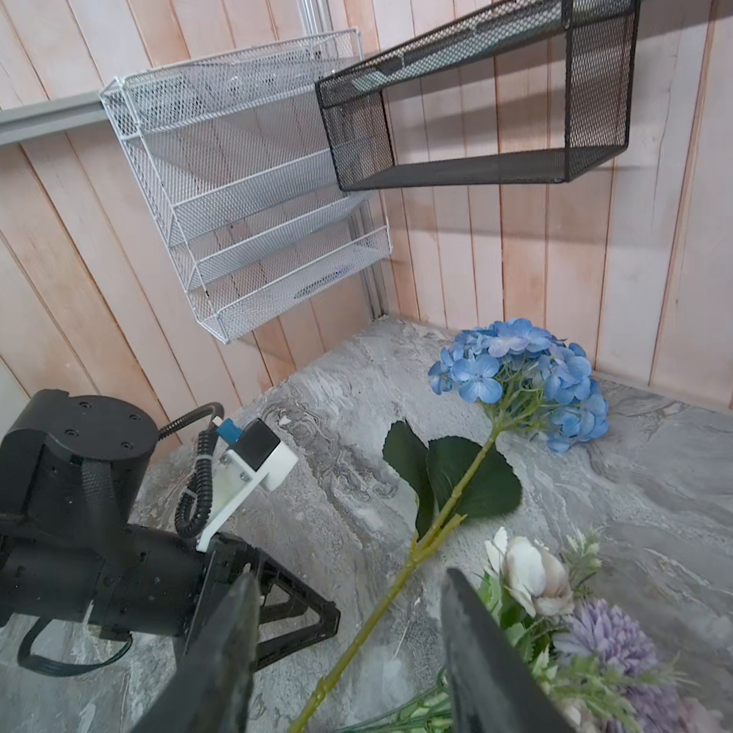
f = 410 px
**Question:** How much does the wrist need to advance for the fingertips to be even with the blue hydrangea seen at <525, 374>?
a. 286 mm
b. 171 mm
**Answer:** a

**Question:** Tell me the sideways offset of the blue hydrangea seen at <525, 374> relative to the end effector.
a. left by 179 mm
b. right by 179 mm
**Answer:** b

